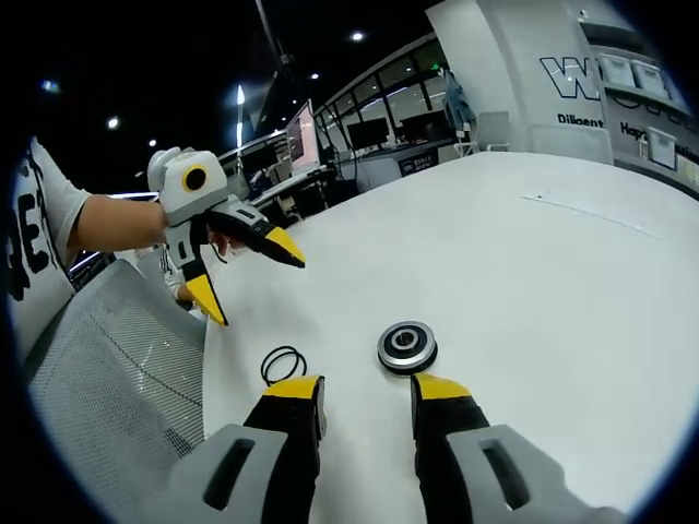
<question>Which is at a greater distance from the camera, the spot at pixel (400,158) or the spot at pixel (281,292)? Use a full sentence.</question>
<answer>Of the pair the spot at pixel (400,158) and the spot at pixel (281,292), the one farther out is the spot at pixel (400,158).</answer>
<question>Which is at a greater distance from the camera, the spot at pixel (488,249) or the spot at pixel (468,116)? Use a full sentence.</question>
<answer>Of the pair the spot at pixel (488,249) and the spot at pixel (468,116), the one farther out is the spot at pixel (468,116).</answer>
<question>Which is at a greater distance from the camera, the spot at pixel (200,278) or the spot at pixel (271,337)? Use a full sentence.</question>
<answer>Of the pair the spot at pixel (200,278) and the spot at pixel (271,337), the one farther out is the spot at pixel (271,337).</answer>
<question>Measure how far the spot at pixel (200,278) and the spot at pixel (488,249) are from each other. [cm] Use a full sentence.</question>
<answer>The distance from the spot at pixel (200,278) to the spot at pixel (488,249) is 30.1 centimeters.</answer>
